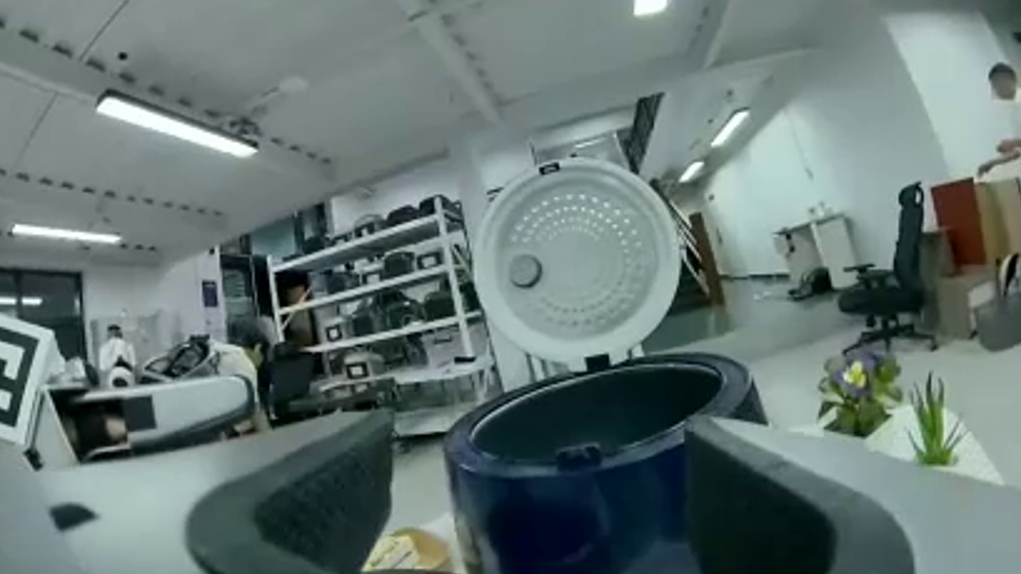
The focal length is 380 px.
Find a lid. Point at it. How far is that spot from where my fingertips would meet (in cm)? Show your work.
Where the fingertips would meet: pixel (511, 415), depth ~ 10.7 cm
Lid: pixel (575, 250), depth ~ 48.3 cm
Forward = object depth - fingertip depth = 48.3 - 10.7 = 37.6 cm
Right of the fingertips ~ 5.9 cm
Down from the fingertips ~ -3.7 cm
Straight-line distance = sqrt(forward**2 + right**2 + down**2) = sqrt(37.6**2 + 5.9**2 + (-3.7)**2) = 38.2 cm
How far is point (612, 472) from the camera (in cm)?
18.6
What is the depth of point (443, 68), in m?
2.652
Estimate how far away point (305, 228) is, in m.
5.564
